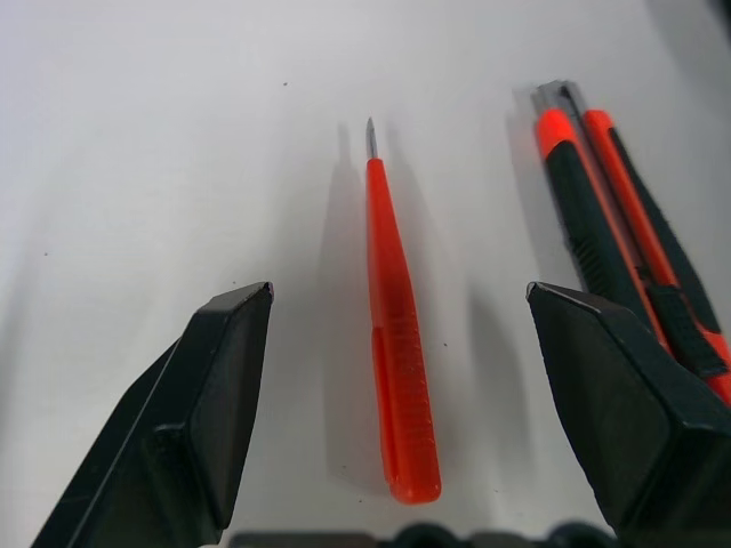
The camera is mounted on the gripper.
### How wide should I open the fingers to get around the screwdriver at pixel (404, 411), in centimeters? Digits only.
1.2

